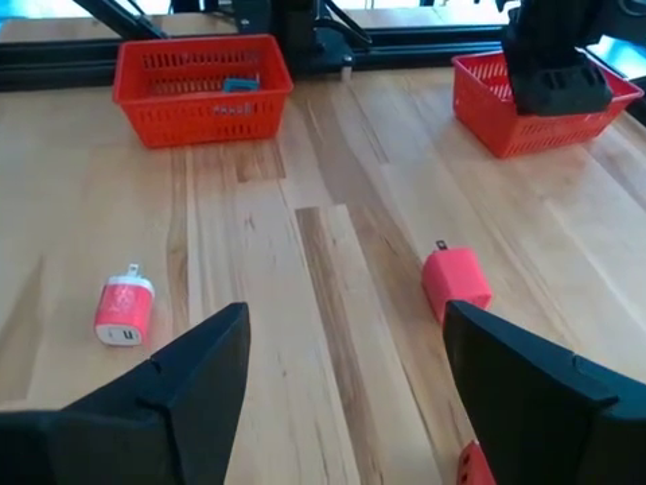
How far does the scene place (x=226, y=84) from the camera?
1.514 ft

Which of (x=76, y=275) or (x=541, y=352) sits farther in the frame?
(x=76, y=275)

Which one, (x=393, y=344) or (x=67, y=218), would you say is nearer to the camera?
(x=393, y=344)

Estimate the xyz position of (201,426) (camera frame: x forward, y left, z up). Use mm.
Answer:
(70, 20, -30)

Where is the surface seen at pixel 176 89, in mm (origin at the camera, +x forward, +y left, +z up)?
(467, 158, 165)

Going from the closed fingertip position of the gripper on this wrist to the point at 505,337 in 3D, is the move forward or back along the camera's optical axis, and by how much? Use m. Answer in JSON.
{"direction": "back", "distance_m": 0.026}

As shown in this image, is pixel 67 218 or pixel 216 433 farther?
pixel 67 218

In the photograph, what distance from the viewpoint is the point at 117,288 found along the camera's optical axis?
0.27m

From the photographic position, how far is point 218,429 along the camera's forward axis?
0.08m

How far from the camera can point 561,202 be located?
39.8cm

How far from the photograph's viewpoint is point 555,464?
0.220 ft

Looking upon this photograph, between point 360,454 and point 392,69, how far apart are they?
44.5cm

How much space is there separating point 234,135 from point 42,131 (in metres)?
0.19

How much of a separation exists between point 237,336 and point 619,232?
0.40m

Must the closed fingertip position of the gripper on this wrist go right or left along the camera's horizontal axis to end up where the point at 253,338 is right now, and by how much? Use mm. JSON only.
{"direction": "left", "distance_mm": 54}

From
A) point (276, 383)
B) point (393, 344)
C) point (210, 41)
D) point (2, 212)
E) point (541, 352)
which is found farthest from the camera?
point (210, 41)

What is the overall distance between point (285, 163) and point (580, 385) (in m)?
0.36

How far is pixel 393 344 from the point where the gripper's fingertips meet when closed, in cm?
19.4

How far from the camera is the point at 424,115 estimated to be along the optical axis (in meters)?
0.47

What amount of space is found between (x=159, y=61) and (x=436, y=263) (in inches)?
13.71

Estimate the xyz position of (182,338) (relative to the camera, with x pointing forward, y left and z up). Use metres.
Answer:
(0.082, 0.027, -0.018)

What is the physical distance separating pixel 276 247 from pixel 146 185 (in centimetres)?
13.4

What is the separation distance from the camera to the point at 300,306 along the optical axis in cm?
30.7

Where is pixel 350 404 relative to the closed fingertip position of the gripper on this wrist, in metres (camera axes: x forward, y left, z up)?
(0.155, -0.008, -0.080)

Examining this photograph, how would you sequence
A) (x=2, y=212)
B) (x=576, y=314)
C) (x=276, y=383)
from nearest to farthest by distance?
(x=276, y=383)
(x=576, y=314)
(x=2, y=212)

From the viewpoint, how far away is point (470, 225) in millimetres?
371

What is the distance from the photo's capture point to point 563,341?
303mm
